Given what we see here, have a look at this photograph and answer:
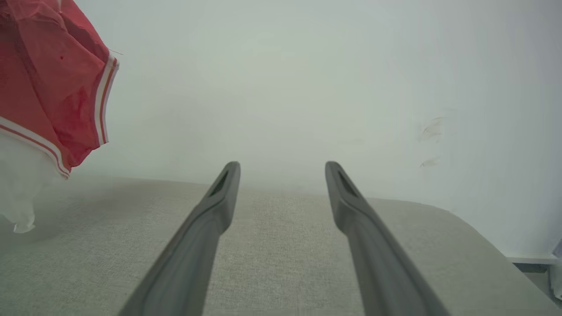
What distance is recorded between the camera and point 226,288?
220mm

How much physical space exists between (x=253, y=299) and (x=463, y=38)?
25.62 inches

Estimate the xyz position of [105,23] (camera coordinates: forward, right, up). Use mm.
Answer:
(511, -438, 334)

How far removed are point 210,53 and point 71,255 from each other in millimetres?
469

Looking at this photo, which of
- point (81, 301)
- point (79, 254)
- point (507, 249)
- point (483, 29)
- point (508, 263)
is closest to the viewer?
point (81, 301)

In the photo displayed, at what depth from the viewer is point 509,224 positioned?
61.2cm

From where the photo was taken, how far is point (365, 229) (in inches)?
2.80

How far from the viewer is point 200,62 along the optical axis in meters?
0.527

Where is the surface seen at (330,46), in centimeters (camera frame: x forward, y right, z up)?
(49.1, 11.8, 25.3)

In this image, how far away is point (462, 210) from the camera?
609 millimetres

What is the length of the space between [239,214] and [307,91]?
0.343 meters

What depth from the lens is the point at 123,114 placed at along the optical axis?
594 mm

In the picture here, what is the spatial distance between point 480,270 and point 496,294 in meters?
0.038

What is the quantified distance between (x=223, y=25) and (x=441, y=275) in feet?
2.016

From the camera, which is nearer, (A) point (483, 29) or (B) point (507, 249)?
(A) point (483, 29)

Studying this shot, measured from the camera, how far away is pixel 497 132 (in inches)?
20.49

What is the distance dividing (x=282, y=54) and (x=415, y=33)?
30.2cm

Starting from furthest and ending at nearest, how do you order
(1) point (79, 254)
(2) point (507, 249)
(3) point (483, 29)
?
(2) point (507, 249) > (3) point (483, 29) > (1) point (79, 254)

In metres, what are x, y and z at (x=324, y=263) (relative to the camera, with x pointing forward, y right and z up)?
(0.260, 0.055, -0.132)

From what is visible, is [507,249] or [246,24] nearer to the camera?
[246,24]

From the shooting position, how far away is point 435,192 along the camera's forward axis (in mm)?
595

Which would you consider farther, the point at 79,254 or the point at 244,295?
the point at 79,254

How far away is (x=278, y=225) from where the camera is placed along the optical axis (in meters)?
0.321
